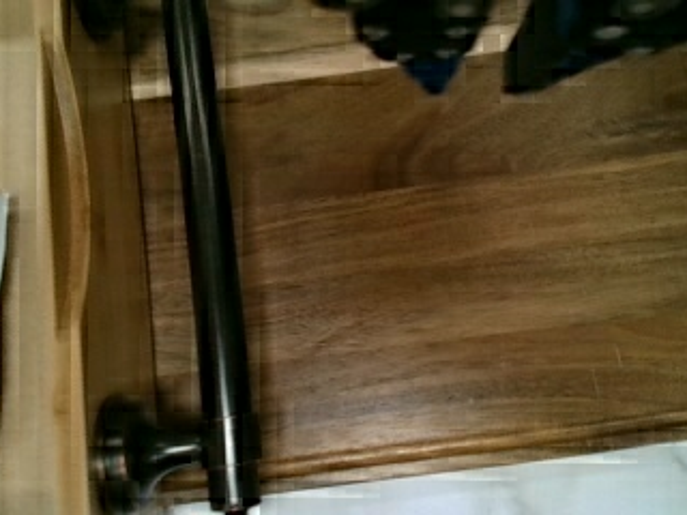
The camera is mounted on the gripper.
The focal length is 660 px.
Question: camera to the walnut cutting board at pixel x=484, y=290 distance pls
Round it.
Answer: 35 cm

Question: Checking: how far is the spot at x=363, y=305 from my camera right now? Round it.
Answer: 35 cm

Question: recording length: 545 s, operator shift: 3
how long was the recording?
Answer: 545 s

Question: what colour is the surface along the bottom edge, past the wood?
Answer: it's mostly white with a bit of pale grey.

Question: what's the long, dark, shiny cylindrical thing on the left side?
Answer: it's a metal bar that looks like a handle, with a round mount at its lower end.

Question: In terms of depth, which comes first from the camera: the spot at x=91, y=249 or the spot at x=400, y=84?
Answer: the spot at x=91, y=249

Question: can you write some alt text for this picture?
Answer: close-up from above of a dark metal bar beside a brown wood-grain surface, with the dark tips of a gripper at the top.

